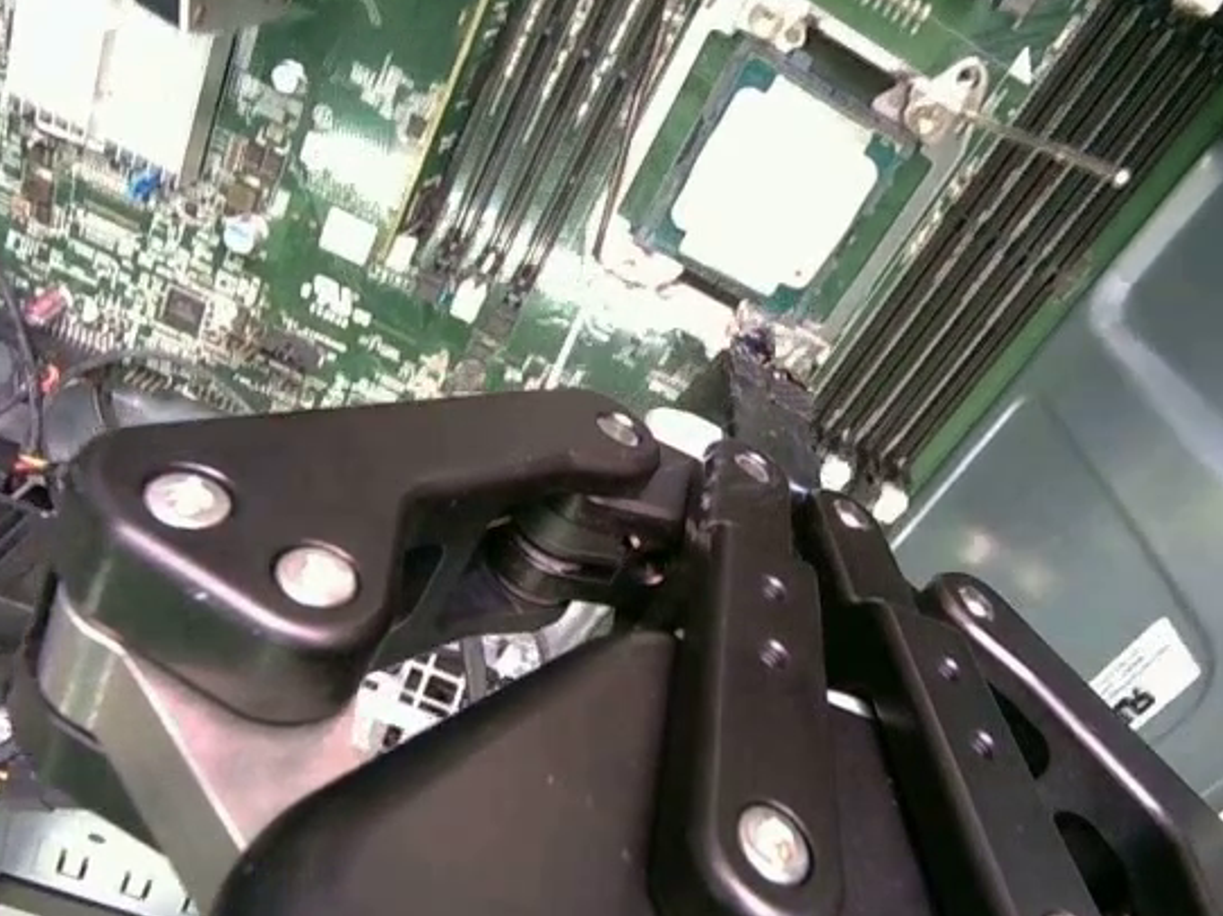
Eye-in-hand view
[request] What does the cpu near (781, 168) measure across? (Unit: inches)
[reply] Approximately 1.7 in.
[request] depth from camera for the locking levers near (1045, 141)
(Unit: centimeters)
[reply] I'd say 22.6 cm.
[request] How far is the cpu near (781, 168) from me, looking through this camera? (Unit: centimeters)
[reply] It's 22.6 cm away.
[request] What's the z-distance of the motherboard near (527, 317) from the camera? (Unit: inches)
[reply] I'd estimate 10.1 in.
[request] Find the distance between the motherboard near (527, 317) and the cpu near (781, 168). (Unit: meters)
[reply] Close to 0.083 m.
